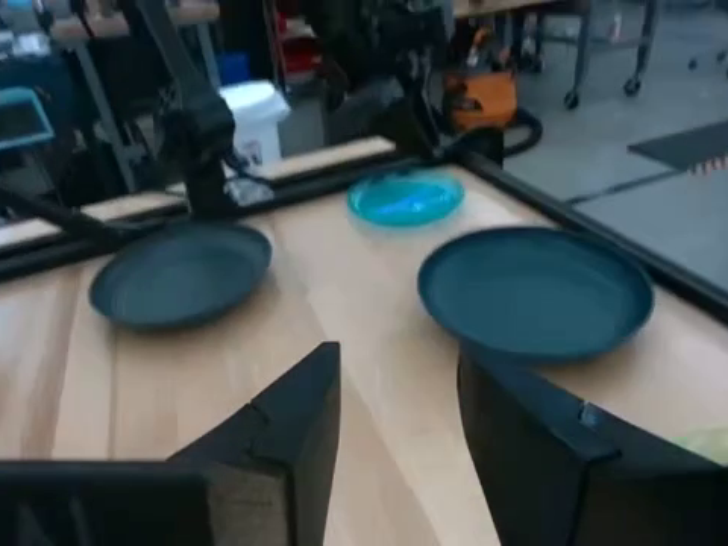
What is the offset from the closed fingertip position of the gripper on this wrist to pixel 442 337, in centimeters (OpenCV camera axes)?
(6.1, 3.7, 32.3)

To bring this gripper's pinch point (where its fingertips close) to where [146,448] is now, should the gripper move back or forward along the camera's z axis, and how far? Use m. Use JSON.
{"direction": "forward", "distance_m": 0.249}

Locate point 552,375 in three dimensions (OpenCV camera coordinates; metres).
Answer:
(0.146, 0.080, 0.385)

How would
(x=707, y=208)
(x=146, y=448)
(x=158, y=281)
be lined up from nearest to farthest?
(x=146, y=448) → (x=158, y=281) → (x=707, y=208)

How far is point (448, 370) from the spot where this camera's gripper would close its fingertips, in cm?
30.1

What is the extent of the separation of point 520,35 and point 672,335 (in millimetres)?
3808

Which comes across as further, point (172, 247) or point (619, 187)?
point (619, 187)

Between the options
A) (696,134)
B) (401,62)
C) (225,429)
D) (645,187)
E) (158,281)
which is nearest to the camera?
(225,429)

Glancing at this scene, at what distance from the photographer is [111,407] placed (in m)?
0.40

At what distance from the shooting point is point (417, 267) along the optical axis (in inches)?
20.78

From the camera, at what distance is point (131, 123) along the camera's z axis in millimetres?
2731

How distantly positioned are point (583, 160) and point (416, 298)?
268.7 centimetres

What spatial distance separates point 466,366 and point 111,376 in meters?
0.41

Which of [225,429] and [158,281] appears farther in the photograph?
[158,281]

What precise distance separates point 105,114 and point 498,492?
2922 mm

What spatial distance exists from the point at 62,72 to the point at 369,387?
2.61m

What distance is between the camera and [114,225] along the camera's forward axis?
2.025 feet

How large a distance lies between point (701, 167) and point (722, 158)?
0.17 metres

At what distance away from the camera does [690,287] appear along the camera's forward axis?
436mm

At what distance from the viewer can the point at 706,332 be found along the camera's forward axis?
40.7 centimetres

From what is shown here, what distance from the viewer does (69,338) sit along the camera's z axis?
0.48 meters

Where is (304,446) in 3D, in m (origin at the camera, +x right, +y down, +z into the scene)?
(-0.008, 0.023, 0.064)

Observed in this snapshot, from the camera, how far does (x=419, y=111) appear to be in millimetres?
471

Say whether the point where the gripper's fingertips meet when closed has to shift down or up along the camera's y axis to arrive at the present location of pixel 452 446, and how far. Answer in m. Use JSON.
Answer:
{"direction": "down", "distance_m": 0.100}

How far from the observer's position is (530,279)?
476mm

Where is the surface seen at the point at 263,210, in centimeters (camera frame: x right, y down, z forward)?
(-13.9, -8.6, 67.0)

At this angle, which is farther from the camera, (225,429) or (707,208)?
(707,208)
